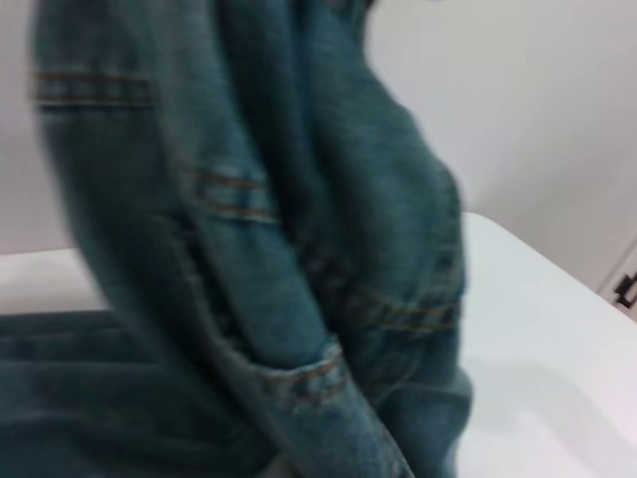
Which would the camera see as farther away: the spot at x=440, y=144 or the spot at x=446, y=32? Use a full sentence.

Of the spot at x=440, y=144 and the spot at x=446, y=32, the more remote from the camera is the spot at x=440, y=144.

I need to know: is the spot at x=463, y=132 over 14 in from the camera?

Yes

Between the spot at x=450, y=66 and the spot at x=440, y=144, what's the distance (inches)? Use a full sentence.

A straight line from the spot at x=450, y=66 to the spot at x=440, y=144 would be 2.8 in long.

Depth of the spot at x=476, y=283 from the viewer (inches)? Use a full sentence.

The spot at x=476, y=283 has a depth from the camera of 19.3 in.

i need the depth for the spot at x=450, y=66
(in inches) Use a full sentence.

As far as I can tell, the spot at x=450, y=66 is 17.8 in from the camera.

how far between the spot at x=476, y=283 and the spot at x=553, y=124
(in inches) Use a full sentence.

Taking depth into account, the spot at x=476, y=283 and the spot at x=553, y=124 are 7.4 in apart.

